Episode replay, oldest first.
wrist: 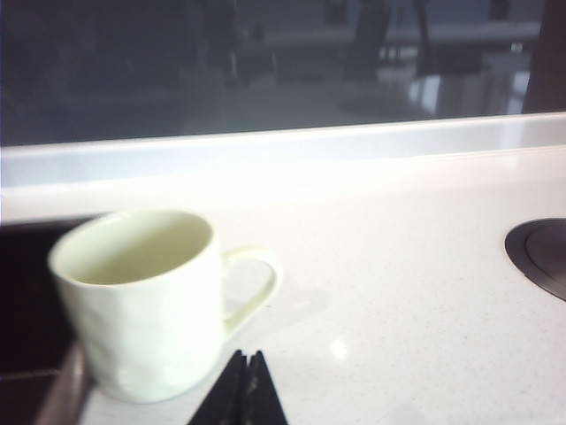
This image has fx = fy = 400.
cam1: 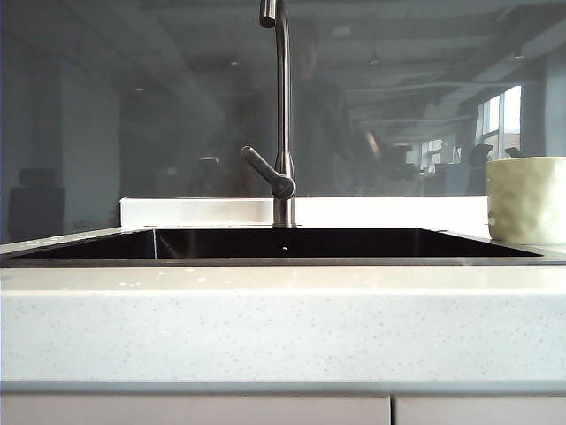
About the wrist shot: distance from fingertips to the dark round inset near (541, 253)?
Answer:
37.5 cm.
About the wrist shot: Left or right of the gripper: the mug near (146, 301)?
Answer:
Left, judging by the image.
